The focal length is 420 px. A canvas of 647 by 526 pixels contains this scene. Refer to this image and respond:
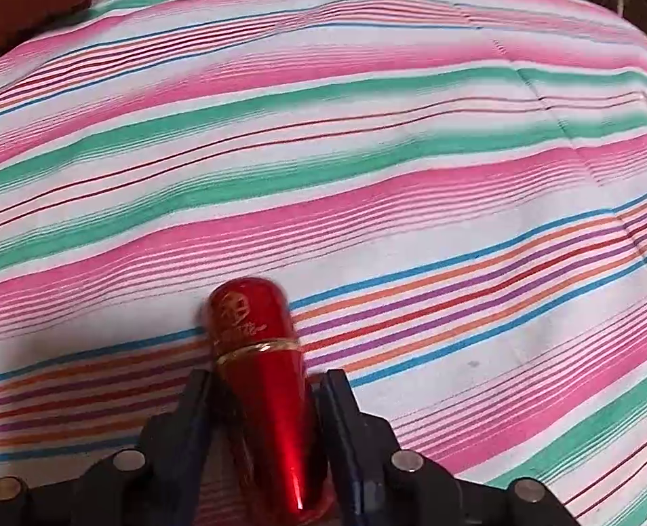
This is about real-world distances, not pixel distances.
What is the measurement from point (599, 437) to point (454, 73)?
0.617 feet

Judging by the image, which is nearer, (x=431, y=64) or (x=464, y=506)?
(x=464, y=506)

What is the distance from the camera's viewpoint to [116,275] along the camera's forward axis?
0.447ft

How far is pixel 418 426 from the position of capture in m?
0.123

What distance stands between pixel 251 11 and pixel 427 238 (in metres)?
0.174

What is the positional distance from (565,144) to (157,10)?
253mm

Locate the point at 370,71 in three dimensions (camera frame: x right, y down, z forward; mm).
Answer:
(26, -97, 197)

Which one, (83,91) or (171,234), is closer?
(171,234)

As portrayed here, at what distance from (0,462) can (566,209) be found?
0.251 metres

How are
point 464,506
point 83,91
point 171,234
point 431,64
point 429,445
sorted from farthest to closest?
1. point 431,64
2. point 83,91
3. point 171,234
4. point 429,445
5. point 464,506

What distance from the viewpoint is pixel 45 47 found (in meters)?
0.193

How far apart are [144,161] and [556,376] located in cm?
18.3

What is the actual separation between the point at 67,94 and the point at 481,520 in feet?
0.795

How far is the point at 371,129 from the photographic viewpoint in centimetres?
17.8

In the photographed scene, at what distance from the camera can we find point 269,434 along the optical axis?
0.095 metres

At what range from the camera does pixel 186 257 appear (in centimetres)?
14.2

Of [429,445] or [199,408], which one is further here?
[429,445]

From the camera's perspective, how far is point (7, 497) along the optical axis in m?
0.052

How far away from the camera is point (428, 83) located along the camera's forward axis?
198mm

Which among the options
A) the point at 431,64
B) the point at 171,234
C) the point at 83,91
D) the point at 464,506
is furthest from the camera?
the point at 431,64

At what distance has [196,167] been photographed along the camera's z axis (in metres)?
0.160

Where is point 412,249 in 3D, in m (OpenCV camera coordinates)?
(0.033, -0.005, 0.152)

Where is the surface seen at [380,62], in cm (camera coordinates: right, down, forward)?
(3.2, -10.5, 20.1)
